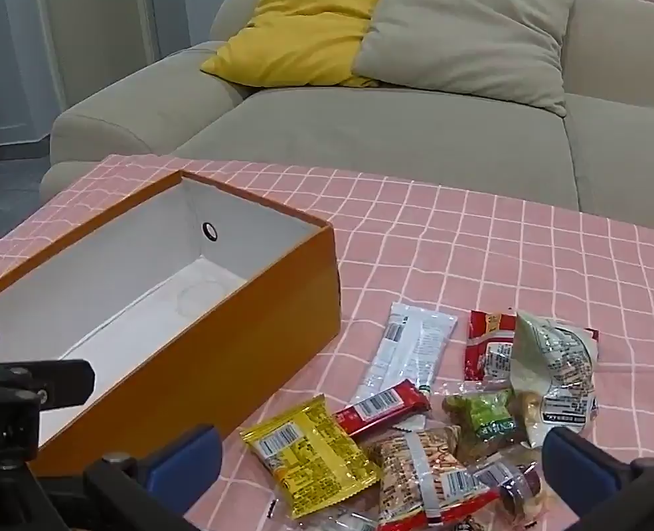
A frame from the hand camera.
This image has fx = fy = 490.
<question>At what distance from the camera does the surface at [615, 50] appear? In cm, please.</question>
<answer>99.5 centimeters</answer>
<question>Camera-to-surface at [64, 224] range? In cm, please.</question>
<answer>66.6 centimeters</answer>
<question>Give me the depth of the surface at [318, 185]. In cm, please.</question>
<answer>69.0 centimeters</answer>
